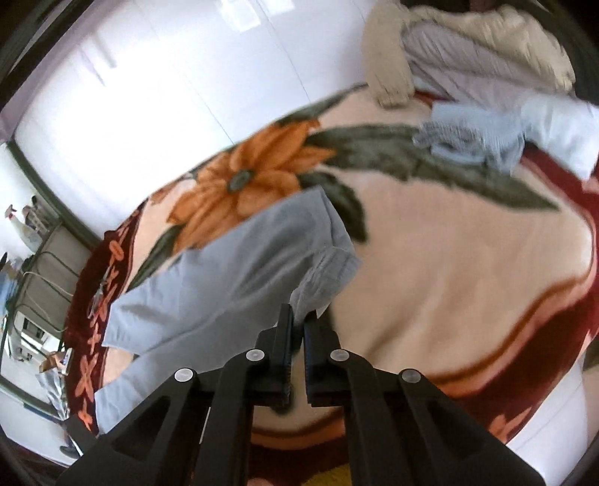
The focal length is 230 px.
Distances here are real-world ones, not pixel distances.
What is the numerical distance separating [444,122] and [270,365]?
0.370 metres

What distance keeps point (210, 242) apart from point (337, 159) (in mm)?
273

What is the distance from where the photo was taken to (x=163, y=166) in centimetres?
74.7

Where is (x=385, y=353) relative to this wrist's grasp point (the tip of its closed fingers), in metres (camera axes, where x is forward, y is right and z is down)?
(0.062, 0.079, 0.061)

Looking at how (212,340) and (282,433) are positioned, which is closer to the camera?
(282,433)

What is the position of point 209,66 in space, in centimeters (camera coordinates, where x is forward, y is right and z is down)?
(53.3, -29.8, -61.0)

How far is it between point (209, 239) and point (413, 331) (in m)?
0.378

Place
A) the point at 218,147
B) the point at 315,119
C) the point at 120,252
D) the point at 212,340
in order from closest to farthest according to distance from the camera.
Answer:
1. the point at 212,340
2. the point at 315,119
3. the point at 120,252
4. the point at 218,147

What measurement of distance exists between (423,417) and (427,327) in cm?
16.8

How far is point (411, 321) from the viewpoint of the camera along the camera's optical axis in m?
0.197

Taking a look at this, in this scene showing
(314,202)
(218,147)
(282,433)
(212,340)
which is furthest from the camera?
(218,147)

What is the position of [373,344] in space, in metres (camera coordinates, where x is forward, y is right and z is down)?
(0.201, 0.071, 0.090)

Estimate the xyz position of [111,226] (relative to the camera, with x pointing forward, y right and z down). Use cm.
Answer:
(84.6, -92.3, -11.9)

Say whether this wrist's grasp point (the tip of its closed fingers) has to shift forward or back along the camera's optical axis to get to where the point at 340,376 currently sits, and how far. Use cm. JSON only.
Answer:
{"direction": "back", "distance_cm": 5.7}

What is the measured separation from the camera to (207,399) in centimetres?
6.3

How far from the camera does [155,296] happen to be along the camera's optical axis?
1.238 feet

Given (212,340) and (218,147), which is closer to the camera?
(212,340)

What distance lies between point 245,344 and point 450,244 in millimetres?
244

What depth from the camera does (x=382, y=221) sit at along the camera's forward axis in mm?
262

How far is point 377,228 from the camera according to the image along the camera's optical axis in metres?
0.259

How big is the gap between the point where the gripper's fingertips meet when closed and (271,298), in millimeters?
119

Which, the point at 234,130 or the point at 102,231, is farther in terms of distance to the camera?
the point at 102,231

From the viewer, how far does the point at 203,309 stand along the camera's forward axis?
0.970 ft

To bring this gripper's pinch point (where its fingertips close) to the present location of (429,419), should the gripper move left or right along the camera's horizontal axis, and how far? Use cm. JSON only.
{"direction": "right", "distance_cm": 3.5}

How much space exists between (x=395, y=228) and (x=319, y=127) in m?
0.390

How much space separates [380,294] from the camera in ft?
0.729

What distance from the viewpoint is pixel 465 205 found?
22.6 cm
